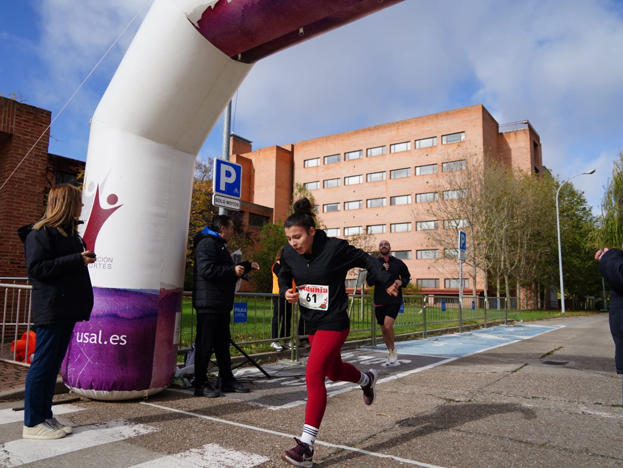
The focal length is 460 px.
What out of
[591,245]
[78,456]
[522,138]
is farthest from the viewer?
[522,138]

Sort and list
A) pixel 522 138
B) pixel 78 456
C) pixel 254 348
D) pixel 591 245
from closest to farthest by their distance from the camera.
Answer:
pixel 78 456
pixel 254 348
pixel 591 245
pixel 522 138

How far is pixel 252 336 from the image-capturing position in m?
7.89

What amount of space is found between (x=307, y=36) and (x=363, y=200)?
52.7 m

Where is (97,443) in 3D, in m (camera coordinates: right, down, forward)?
(-1.68, 1.64, 3.64)

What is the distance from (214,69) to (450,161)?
1601 inches

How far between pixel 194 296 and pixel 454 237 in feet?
106

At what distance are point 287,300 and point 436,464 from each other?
1.61 meters

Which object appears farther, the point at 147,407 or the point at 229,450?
the point at 147,407

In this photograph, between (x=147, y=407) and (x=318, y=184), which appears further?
(x=318, y=184)

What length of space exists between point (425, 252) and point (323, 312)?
4808 cm

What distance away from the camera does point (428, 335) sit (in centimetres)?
1405

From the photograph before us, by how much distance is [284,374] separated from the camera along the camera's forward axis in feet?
23.2

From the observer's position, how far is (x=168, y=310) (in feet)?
17.2

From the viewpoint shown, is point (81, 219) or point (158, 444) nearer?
point (158, 444)

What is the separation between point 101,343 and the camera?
15.8 feet

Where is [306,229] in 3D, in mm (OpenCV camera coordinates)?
(-43, -36, 3795)

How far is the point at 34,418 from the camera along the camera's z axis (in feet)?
12.2

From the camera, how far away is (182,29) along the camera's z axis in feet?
15.9

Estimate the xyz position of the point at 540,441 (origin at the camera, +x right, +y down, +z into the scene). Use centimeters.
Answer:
(190, 172, 385)

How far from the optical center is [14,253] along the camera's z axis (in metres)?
9.58

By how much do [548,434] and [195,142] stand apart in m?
4.68

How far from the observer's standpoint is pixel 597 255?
2.84 metres
